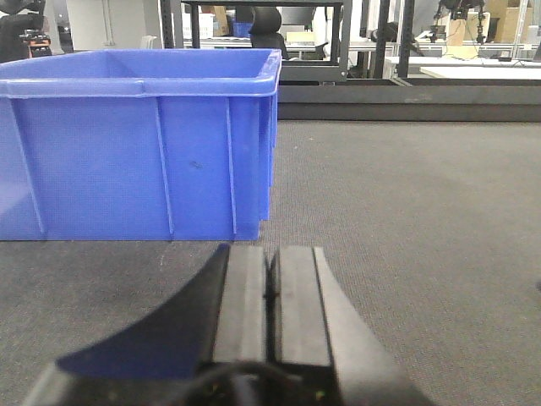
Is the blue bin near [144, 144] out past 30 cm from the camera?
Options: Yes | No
Yes

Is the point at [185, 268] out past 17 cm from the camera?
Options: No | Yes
Yes

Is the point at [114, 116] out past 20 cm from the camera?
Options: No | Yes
Yes

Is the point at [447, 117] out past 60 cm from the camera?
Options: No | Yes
Yes

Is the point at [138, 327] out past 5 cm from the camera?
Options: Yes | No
Yes

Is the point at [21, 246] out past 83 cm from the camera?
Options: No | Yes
No

